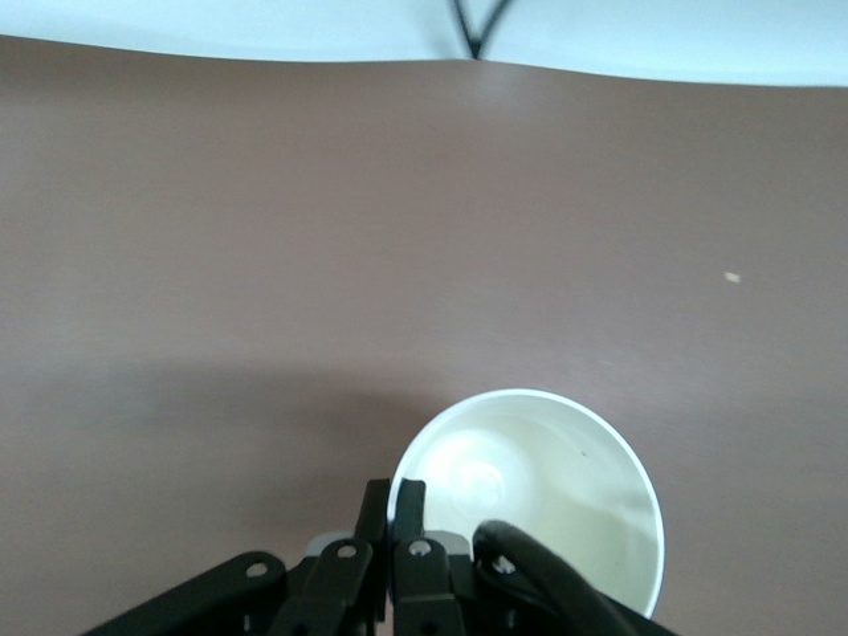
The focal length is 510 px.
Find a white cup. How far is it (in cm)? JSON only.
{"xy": [525, 457], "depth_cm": 18.5}
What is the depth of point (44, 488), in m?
0.26
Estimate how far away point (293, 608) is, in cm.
9.0
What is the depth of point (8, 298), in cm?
27.5
